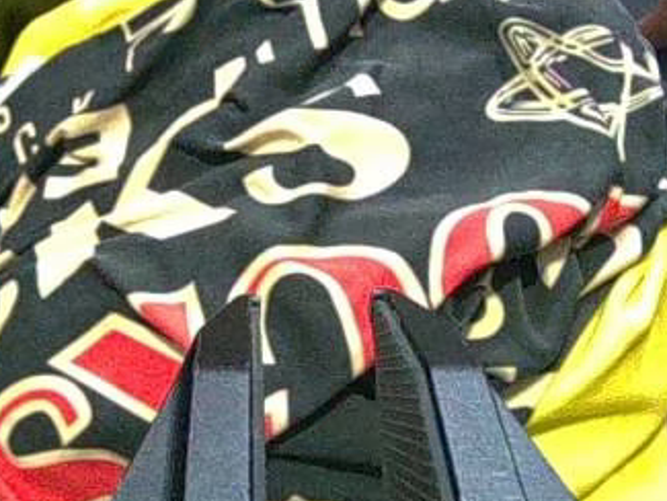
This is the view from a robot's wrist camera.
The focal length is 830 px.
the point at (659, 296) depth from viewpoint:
25 centimetres
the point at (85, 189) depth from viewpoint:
26 centimetres
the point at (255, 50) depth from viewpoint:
26 centimetres
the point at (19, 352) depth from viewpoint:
23 centimetres
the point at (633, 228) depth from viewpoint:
25 centimetres
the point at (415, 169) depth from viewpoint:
24 centimetres
